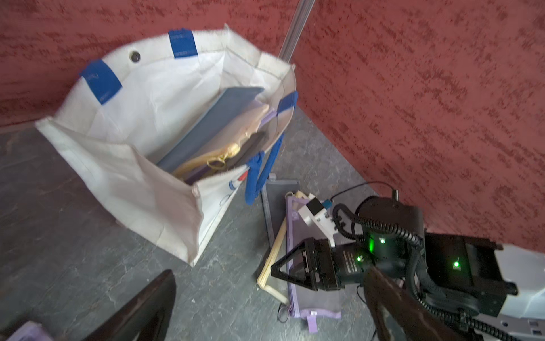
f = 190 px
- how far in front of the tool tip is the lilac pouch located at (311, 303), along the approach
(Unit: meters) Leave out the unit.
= 0.165
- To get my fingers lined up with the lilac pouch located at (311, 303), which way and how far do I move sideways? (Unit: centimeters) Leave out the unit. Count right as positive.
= 8.2
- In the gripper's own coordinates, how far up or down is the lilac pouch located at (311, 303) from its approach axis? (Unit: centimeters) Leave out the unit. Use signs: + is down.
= 30.9
